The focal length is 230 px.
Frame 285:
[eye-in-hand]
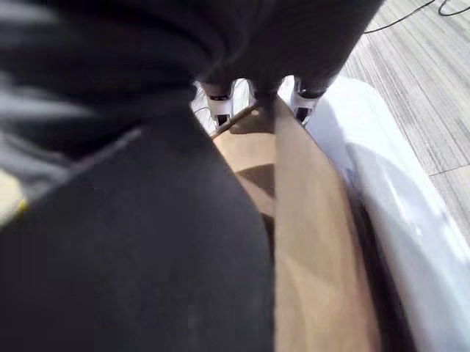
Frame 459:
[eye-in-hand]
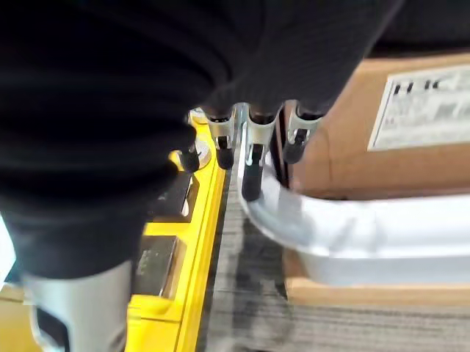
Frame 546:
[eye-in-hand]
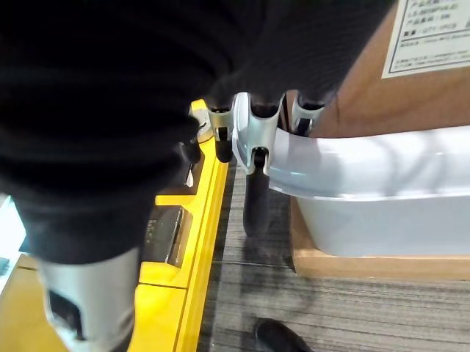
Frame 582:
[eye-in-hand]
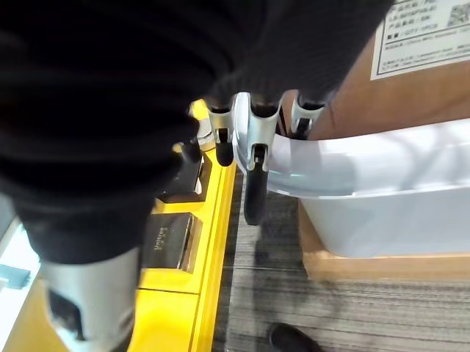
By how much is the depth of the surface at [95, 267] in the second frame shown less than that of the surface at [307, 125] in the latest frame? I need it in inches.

2.8 inches

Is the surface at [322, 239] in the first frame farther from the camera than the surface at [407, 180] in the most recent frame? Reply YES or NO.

NO

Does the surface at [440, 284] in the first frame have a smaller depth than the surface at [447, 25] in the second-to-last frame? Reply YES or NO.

YES

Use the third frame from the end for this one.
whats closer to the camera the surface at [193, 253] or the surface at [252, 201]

the surface at [252, 201]

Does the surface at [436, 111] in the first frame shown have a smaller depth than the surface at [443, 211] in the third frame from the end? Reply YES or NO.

NO

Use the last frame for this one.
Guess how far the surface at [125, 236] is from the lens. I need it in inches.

roughly 2.5 inches

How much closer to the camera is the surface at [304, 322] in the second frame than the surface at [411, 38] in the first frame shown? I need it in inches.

9.4 inches

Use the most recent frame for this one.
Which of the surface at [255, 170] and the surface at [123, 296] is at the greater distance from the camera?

the surface at [255, 170]

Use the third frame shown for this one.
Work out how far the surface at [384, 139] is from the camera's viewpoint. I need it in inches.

roughly 5.6 inches

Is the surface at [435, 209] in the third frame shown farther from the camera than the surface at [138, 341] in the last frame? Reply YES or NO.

NO

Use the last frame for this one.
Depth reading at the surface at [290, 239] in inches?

roughly 22.5 inches

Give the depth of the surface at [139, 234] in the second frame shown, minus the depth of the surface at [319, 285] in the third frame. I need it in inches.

-17.0 inches

